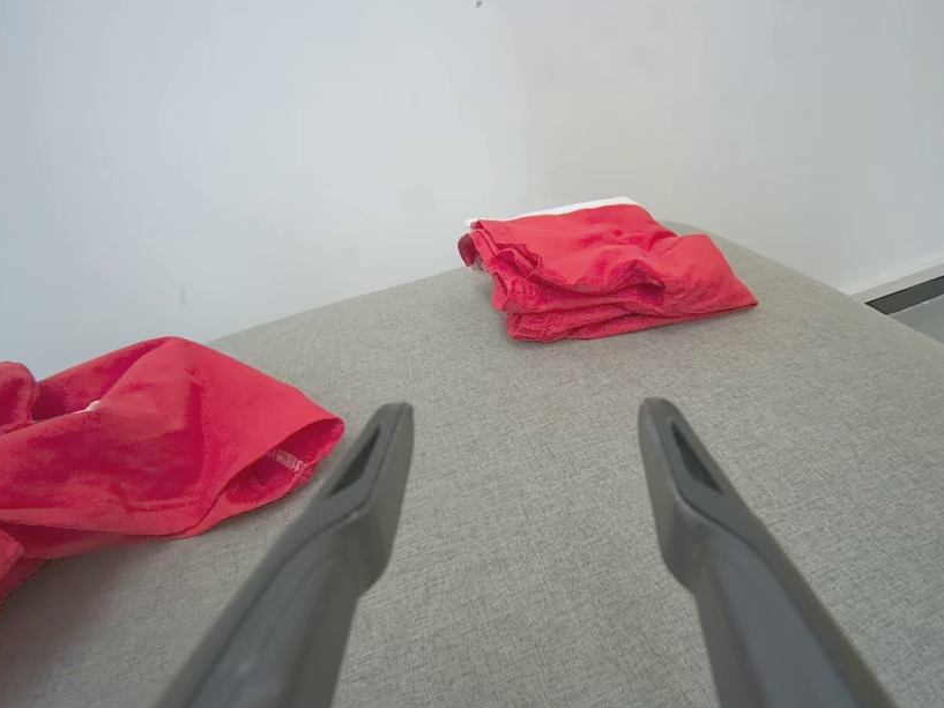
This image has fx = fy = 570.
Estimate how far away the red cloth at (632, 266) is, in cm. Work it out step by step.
Actual size ≈ 14.1 cm
Opposite edges: (495, 284), (723, 255)
Size in the image = √((723 - 495)² + (284 - 255)²) = 230 px
Distance from the camera = focal length · actual size / size in the image = 570 · 14.1 / 230 = 34.9 cm
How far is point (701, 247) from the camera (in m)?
0.356
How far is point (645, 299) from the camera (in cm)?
33.0
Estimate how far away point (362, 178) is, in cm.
58.9
